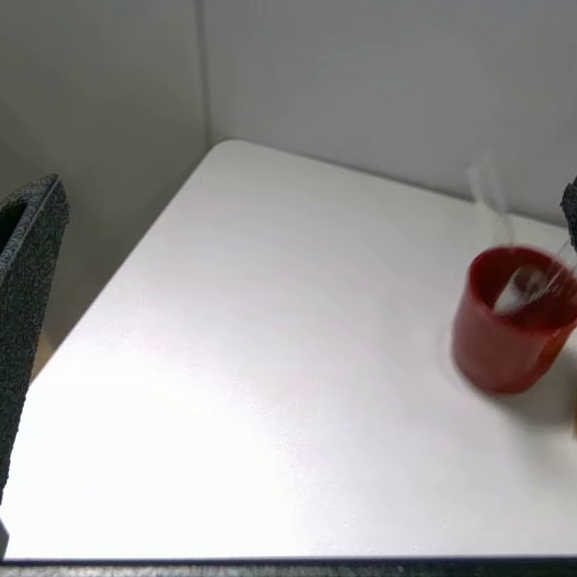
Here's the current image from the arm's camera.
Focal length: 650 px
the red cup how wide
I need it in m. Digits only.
0.074
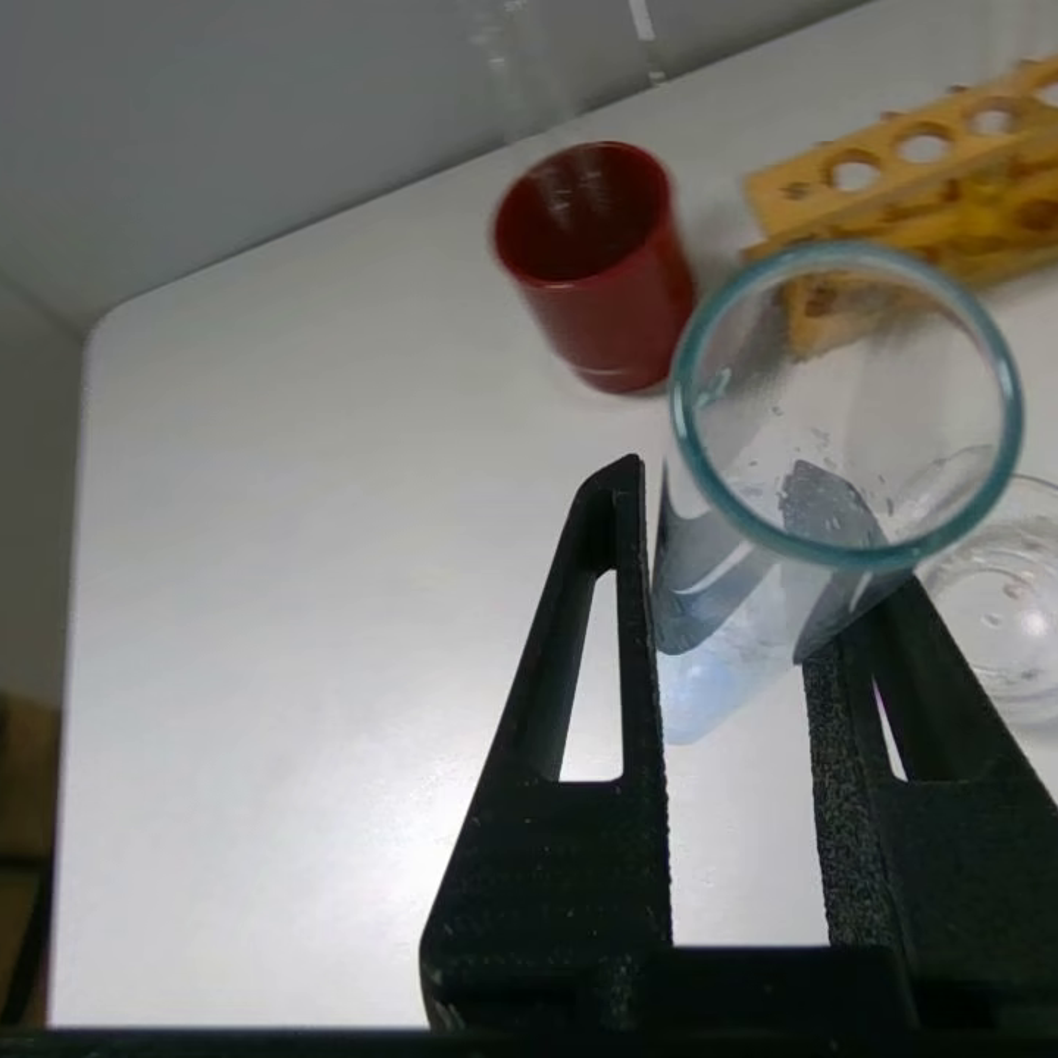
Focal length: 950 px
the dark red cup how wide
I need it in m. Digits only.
0.072
